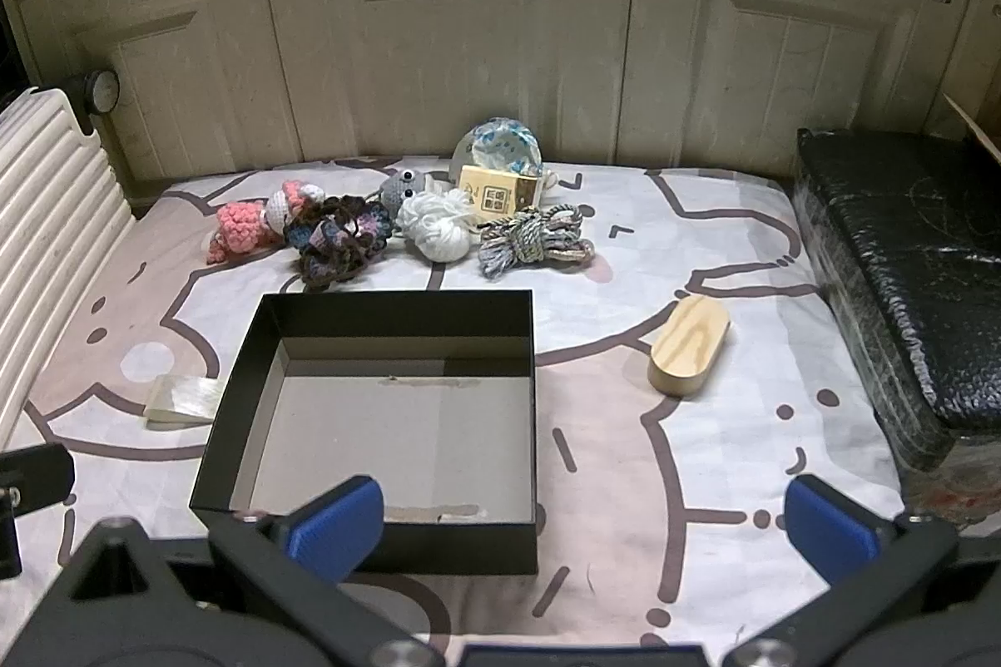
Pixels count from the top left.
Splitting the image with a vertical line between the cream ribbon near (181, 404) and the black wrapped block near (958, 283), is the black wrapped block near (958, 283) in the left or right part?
right
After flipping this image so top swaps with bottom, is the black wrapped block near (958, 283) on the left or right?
right
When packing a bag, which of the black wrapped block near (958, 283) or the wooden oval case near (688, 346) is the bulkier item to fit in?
the black wrapped block
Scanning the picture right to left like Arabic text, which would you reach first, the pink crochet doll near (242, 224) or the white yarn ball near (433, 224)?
the white yarn ball
